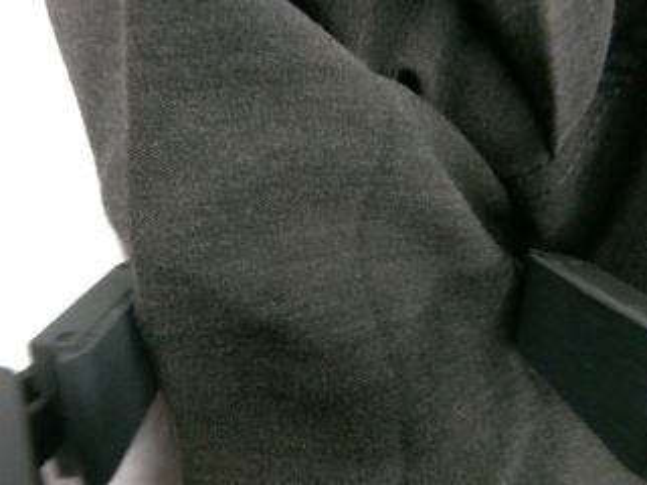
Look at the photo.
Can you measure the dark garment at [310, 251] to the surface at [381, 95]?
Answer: 3.0 centimeters
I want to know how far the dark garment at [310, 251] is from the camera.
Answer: 7.7 centimeters
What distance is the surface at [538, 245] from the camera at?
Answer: 10.0 centimeters
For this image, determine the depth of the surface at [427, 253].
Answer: 8.8 centimeters
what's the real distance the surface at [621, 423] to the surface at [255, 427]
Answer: 6.2 centimeters
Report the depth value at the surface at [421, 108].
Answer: 8.8 centimeters
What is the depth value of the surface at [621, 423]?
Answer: 7.2 centimeters
